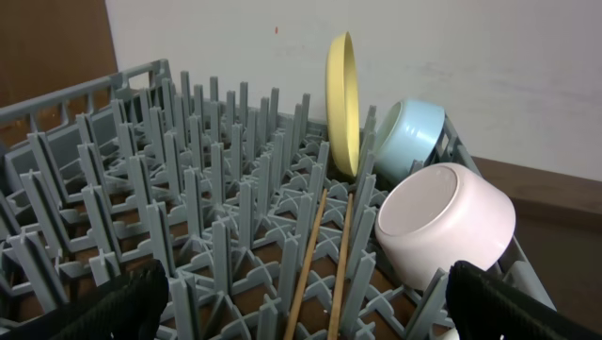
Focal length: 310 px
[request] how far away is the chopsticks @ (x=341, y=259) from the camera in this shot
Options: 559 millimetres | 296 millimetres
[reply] 296 millimetres
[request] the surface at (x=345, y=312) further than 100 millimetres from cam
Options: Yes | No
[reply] Yes
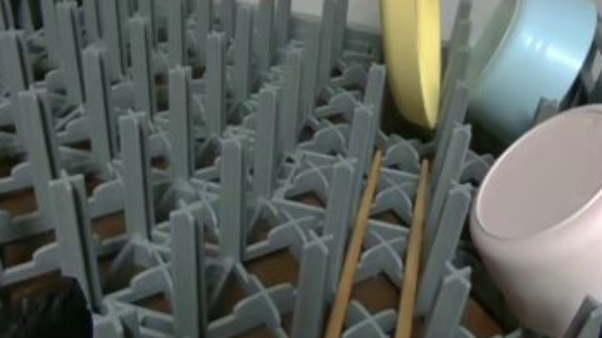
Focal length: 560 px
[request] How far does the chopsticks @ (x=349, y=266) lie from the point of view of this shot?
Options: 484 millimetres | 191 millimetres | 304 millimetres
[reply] 304 millimetres
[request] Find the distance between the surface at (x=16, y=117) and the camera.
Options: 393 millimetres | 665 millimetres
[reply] 393 millimetres
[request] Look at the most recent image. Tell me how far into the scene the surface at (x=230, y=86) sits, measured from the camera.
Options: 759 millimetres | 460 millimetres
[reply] 460 millimetres
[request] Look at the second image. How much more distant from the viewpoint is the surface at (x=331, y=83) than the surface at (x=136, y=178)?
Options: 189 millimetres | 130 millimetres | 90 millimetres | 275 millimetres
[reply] 189 millimetres
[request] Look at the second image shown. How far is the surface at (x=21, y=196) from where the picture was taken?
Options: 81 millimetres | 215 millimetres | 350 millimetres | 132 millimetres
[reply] 350 millimetres
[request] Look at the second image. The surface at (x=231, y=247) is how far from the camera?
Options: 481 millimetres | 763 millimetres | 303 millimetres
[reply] 303 millimetres
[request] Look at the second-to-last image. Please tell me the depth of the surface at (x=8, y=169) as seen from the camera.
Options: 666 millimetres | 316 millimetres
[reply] 316 millimetres
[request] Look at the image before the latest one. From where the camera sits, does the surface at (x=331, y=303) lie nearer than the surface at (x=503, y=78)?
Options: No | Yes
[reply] Yes
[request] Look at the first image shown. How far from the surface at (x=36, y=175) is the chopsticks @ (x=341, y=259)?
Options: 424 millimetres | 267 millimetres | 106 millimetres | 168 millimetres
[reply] 267 millimetres
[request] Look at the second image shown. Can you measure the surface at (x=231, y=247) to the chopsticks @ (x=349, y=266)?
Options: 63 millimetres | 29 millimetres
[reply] 63 millimetres
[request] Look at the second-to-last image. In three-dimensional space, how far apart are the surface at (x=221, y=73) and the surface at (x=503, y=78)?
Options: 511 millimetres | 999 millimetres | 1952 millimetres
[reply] 511 millimetres
